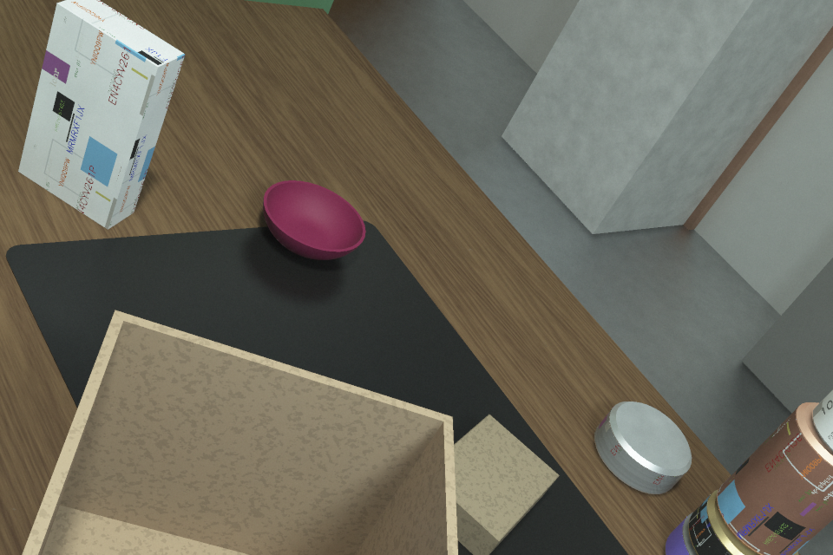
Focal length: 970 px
Measured from the camera, the can @ (642, 447) is 0.855 metres away.
Between the bowl @ (312, 220) and the can @ (642, 447), the distance is 0.376 metres.
Relative to the camera, the bowl @ (312, 220) sits at a depth of 0.951 metres.
The distance from the camera to the box @ (98, 109) is 0.771 metres.
Measured from the camera, pixel (670, 178) is 2.900 metres away.
